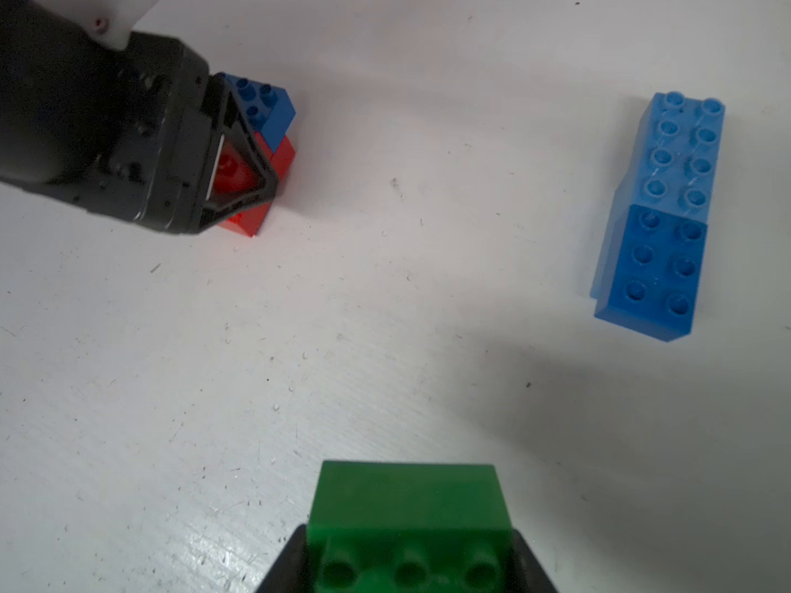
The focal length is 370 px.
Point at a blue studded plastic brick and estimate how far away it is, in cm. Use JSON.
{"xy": [265, 102], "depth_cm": 19.6}
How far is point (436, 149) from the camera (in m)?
0.209
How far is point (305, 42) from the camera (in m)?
0.240
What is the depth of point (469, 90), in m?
0.214
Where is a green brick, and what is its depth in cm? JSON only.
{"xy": [408, 526], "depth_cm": 7.3}
